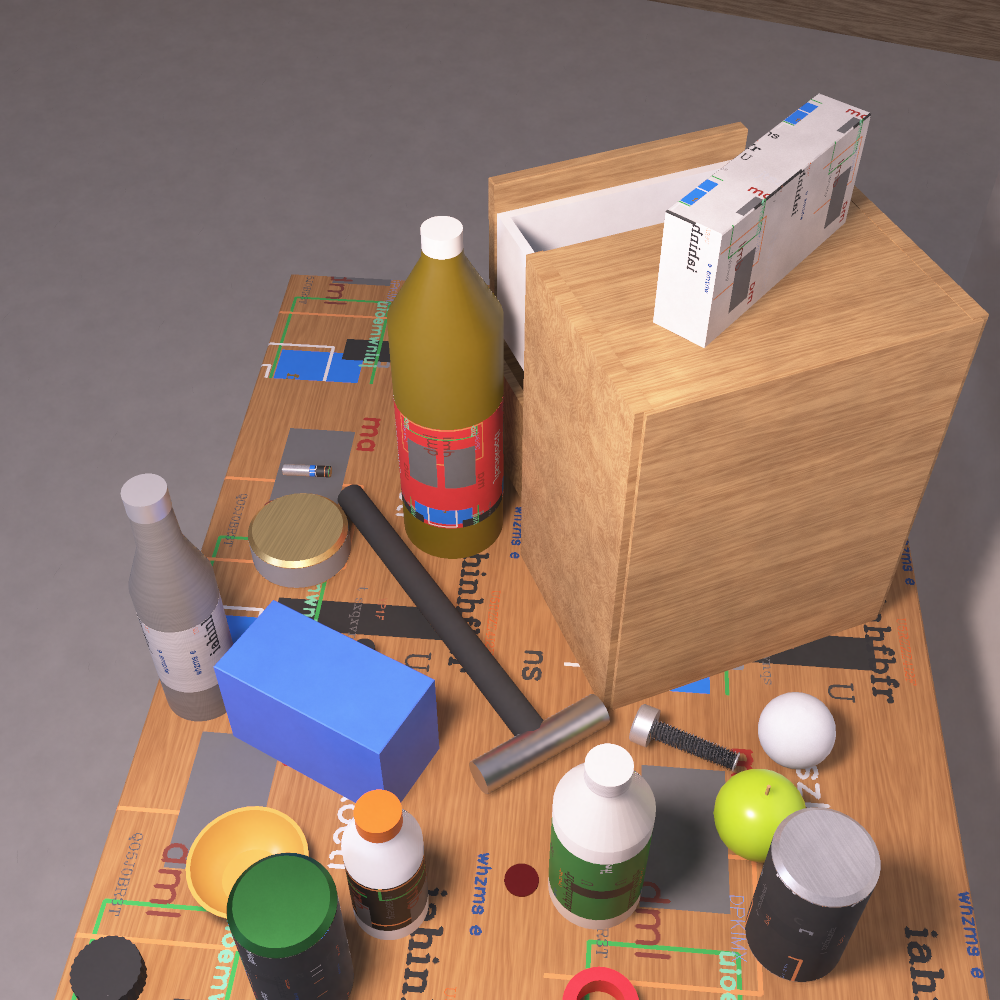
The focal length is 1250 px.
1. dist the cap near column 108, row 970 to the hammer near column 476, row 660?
My estimate is 34.1 centimeters.
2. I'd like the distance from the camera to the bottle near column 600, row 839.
Close to 77.6 centimeters.
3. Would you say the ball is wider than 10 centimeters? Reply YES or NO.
NO.
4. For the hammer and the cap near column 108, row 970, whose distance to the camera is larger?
The hammer, by depth.
